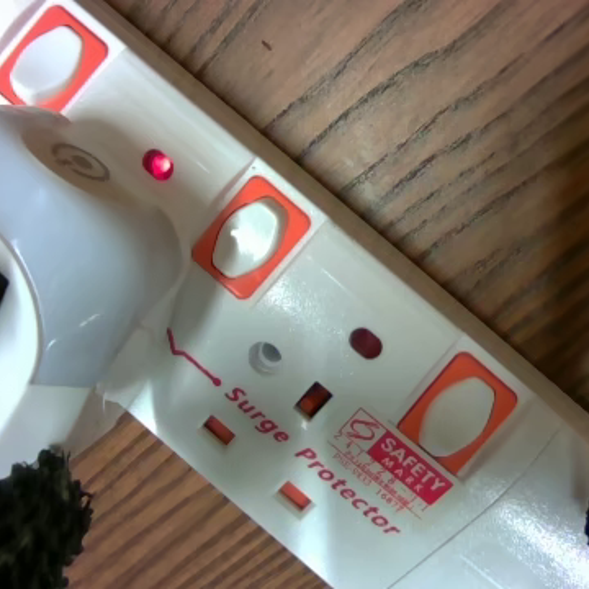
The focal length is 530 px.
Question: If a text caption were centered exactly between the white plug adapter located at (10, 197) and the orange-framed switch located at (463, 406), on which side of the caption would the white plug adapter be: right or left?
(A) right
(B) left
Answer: (B) left

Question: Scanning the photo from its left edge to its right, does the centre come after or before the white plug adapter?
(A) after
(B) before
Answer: (A) after

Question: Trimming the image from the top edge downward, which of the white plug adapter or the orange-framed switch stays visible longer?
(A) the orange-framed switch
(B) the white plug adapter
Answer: (A) the orange-framed switch

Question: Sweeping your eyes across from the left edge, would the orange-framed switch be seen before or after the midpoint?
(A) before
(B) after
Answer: (B) after

